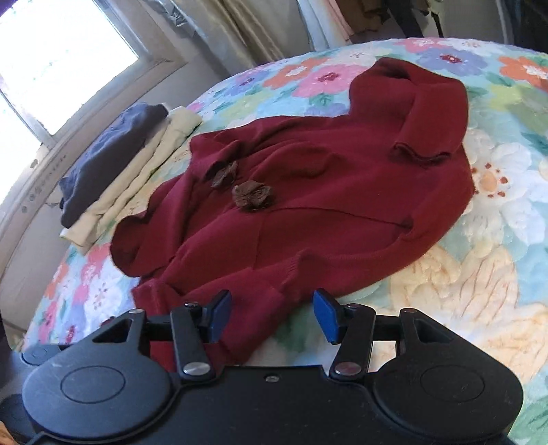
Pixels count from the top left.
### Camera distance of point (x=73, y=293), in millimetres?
about 445 millimetres

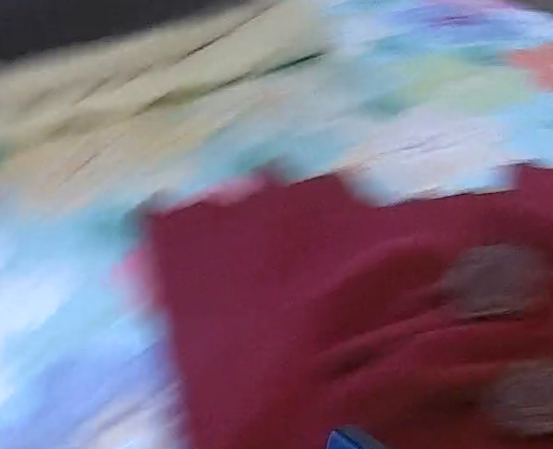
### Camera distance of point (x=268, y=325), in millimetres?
about 298 millimetres

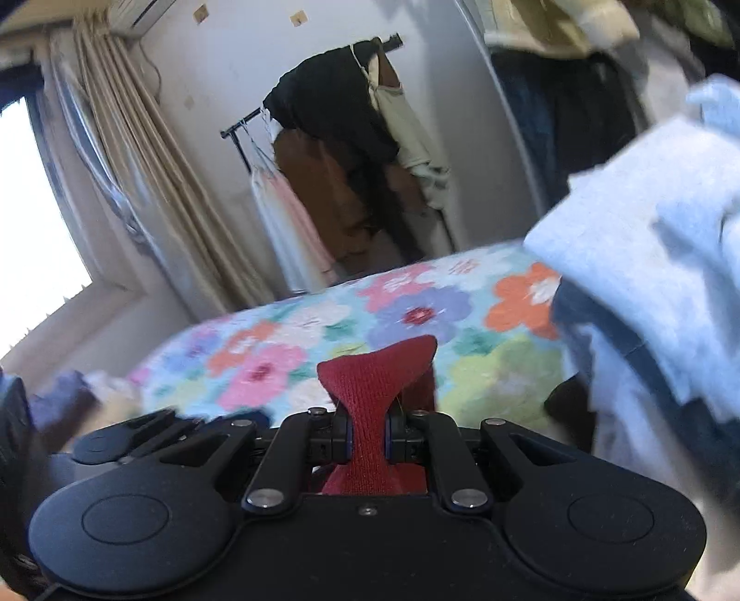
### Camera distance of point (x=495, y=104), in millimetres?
about 798 millimetres

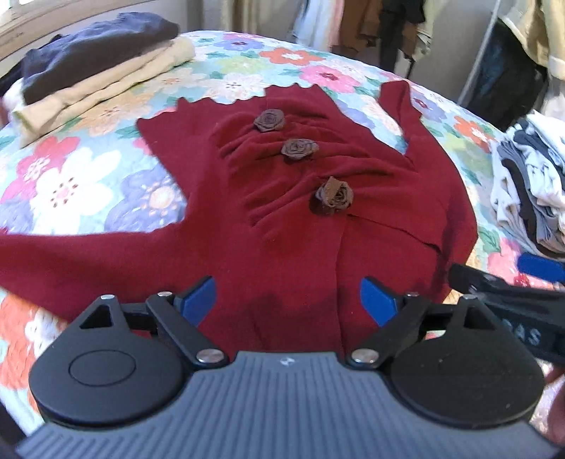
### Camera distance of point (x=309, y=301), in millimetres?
about 232 millimetres

